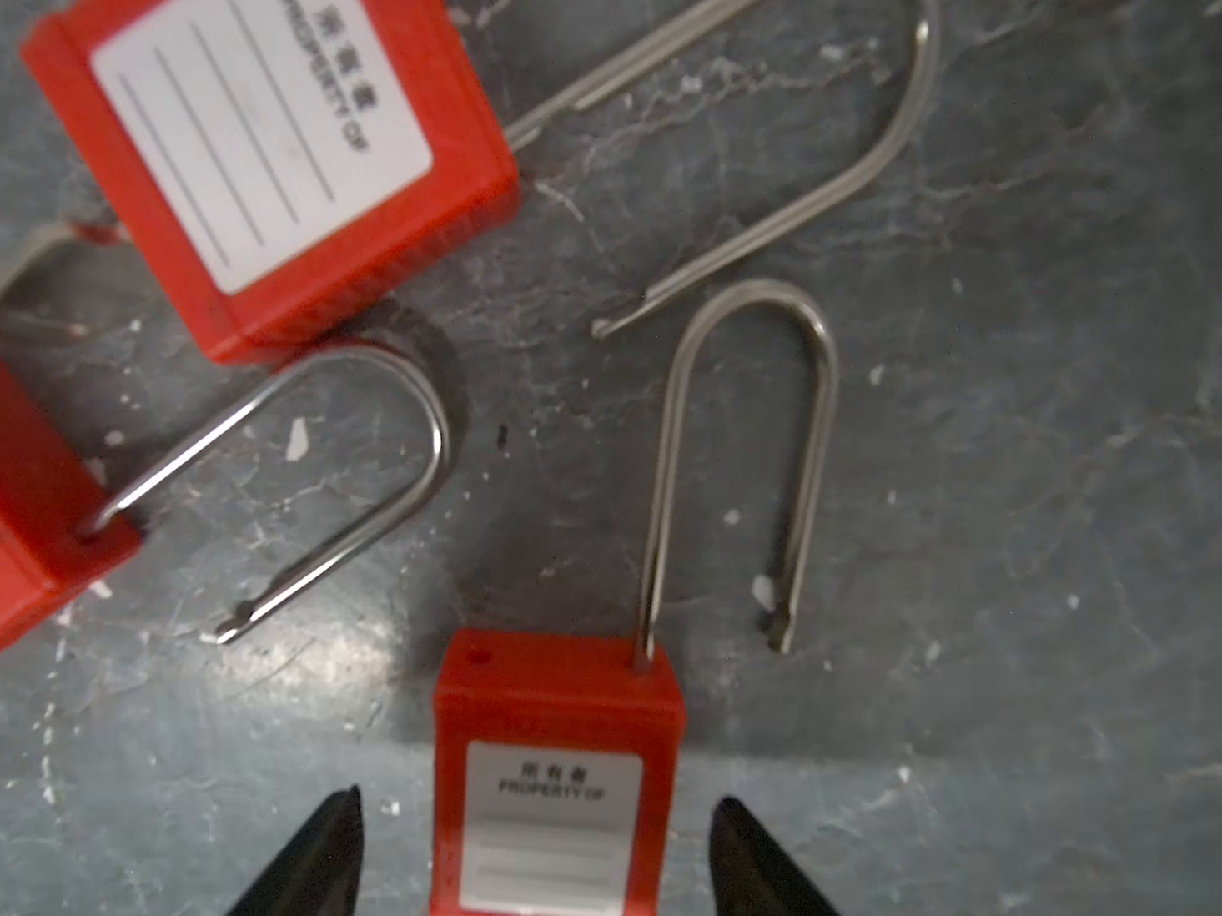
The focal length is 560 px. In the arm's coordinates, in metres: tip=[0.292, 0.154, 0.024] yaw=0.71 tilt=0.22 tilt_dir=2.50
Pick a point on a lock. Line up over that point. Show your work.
Lock: pixel (561, 714)
Where the gripper would land: (527, 822)
Error right in the image: about 0.006 m
Error up in the image: about 0.020 m
Image right, in the arm's axes = (cos(yaw), sin(yaw)) = (cos(0.71), sin(0.71)) = (0.758, 0.652)
Image up, in the arm's axes = (-sin(yaw), cos(yaw)) = (-0.652, 0.758)
Move = error right * image right + error up * image up = 0.006 * (0.758, 0.652) + 0.020 * (-0.652, 0.758) = (-0.008, 0.019) m
New position = tip + move = (0.292, 0.154) + (-0.008, 0.019) = (0.284, 0.173) m
Length of the move = sqrt((-0.008)^2 + 0.019^2) = 0.021 m
Lined up before the move (within 0.02 m)? 0.021 >= 0.02, so no
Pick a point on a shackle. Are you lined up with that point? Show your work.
Shackle: pixel (750, 294)
Where the gripper would land: (527, 822)
Error right in the image: about 0.034 m
Error up in the image: about 0.079 m
Image right, in the arm's axes = (cos(yaw), sin(yaw)) = (cos(0.71), sin(0.71)) = (0.758, 0.652)
Image up, in the arm's axes = (-sin(yaw), cos(yaw)) = (-0.652, 0.758)
Move = error right * image right + error up * image up = 0.034 * (0.758, 0.652) + 0.079 * (-0.652, 0.758) = (-0.026, 0.082) m
New position = tip + move = (0.292, 0.154) + (-0.026, 0.082) = (0.266, 0.236) m
Length of the move = sqrt((-0.026)^2 + 0.082^2) = 0.086 m
Lined up (within 0.02 m)? 0.086 >= 0.02, so no
